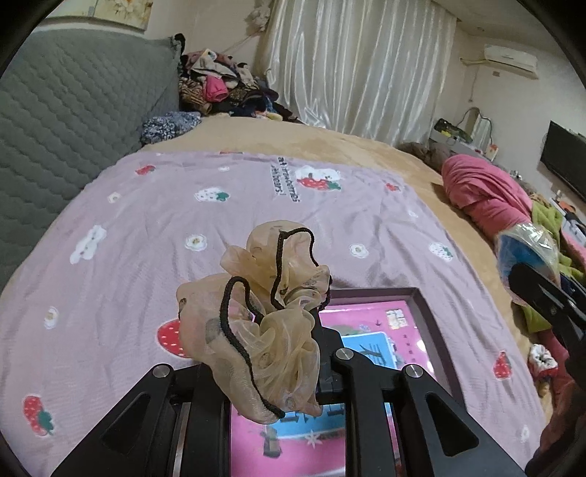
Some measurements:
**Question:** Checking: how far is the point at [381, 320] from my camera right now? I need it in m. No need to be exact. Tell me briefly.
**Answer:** About 0.29 meters from the camera.

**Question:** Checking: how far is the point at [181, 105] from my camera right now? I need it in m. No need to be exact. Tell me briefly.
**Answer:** About 1.11 meters from the camera.

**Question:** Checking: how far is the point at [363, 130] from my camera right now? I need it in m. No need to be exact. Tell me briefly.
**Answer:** About 2.22 meters from the camera.

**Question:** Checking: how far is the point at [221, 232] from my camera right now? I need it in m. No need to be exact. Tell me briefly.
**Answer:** About 0.36 meters from the camera.

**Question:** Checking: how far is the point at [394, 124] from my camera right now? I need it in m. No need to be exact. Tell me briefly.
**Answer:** About 2.20 meters from the camera.

